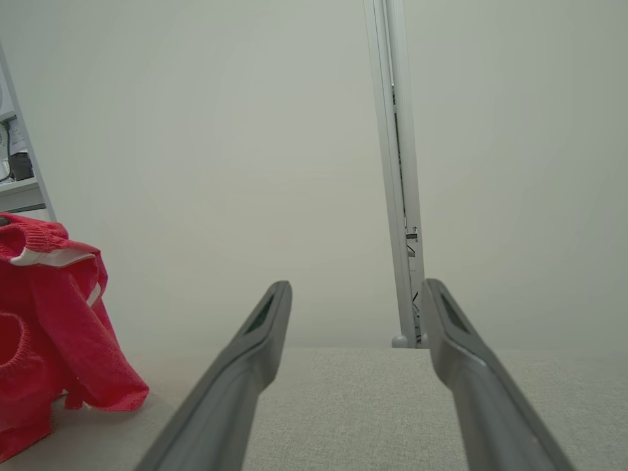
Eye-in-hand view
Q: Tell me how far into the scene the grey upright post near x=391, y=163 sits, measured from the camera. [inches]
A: around 27.0 inches
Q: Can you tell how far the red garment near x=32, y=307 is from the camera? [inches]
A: around 14.6 inches
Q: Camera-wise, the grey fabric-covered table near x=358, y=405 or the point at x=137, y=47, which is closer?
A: the grey fabric-covered table near x=358, y=405
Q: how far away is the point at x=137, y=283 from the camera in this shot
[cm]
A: around 96.6 centimeters
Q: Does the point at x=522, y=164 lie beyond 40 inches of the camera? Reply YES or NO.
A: NO
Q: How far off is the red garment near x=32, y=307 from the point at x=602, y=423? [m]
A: around 0.599 meters
